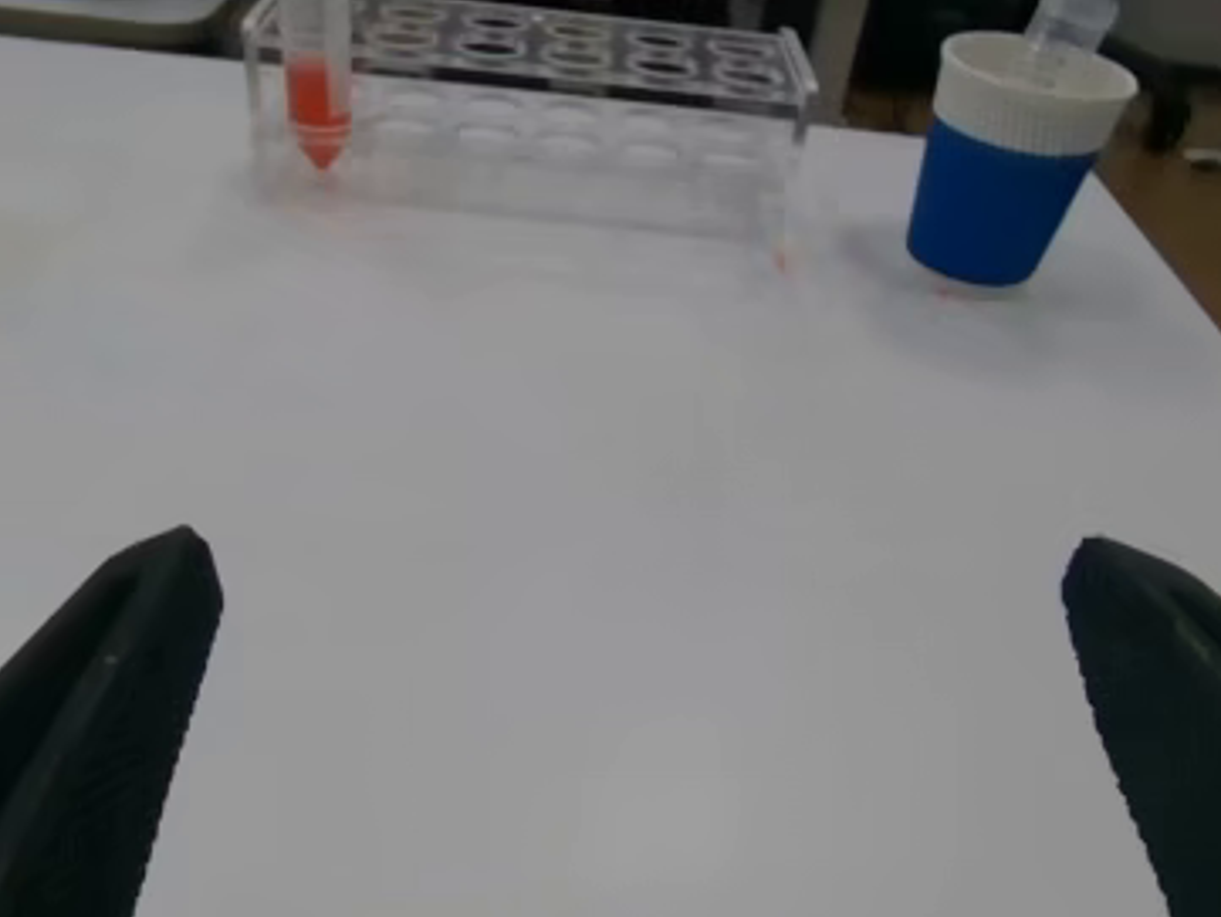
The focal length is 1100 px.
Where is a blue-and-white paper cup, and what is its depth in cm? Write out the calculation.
Location: (1023, 130)
Edges: (984, 286), (1035, 82)
Apparent size = sqrt((1035 - 984)^2 + (286 - 82)^2) = 210 px
Real size: about 8.5 cm
Depth = focal length * real size / apparent size = 1100 * 8.5 / 210 = 44.5 cm
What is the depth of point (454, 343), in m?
0.421
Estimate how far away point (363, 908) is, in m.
0.245
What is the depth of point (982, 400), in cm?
42.7
